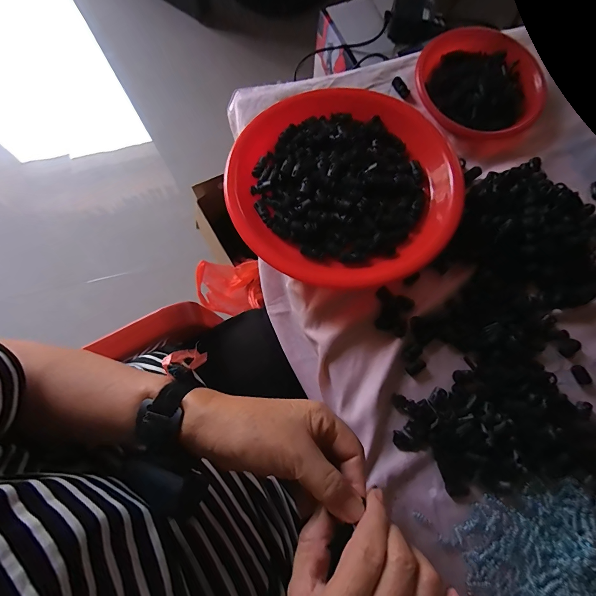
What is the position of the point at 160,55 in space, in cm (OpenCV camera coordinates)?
(-48.5, -85.4, 114.8)

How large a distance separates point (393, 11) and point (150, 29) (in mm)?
917

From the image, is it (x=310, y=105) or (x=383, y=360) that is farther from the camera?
(x=310, y=105)

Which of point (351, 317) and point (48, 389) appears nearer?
point (48, 389)

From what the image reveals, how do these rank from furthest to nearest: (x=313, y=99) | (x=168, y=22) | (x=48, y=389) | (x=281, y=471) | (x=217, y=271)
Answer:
1. (x=168, y=22)
2. (x=217, y=271)
3. (x=313, y=99)
4. (x=48, y=389)
5. (x=281, y=471)

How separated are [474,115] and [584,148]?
0.150m

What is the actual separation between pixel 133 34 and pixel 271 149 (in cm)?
114.6

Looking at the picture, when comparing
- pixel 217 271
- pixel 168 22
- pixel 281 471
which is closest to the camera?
pixel 281 471

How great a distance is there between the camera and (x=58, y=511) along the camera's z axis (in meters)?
0.193

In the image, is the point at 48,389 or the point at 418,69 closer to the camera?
the point at 48,389

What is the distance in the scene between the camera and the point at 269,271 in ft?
1.370

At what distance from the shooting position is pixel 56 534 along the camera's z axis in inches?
7.23

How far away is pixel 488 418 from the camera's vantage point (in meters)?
0.326

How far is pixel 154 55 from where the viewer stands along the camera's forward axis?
44.91 inches

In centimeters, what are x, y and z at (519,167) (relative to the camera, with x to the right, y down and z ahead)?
(26.9, -15.9, 39.6)

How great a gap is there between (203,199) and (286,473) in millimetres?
647

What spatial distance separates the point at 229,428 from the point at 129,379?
9.6cm

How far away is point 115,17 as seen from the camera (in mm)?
1073

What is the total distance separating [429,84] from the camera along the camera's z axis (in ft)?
1.396

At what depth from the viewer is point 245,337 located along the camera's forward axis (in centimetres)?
44.5

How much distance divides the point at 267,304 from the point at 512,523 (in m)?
0.345

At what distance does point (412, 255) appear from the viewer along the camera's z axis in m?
0.342

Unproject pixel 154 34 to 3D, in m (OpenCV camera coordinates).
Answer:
(-0.491, -0.897, 1.110)
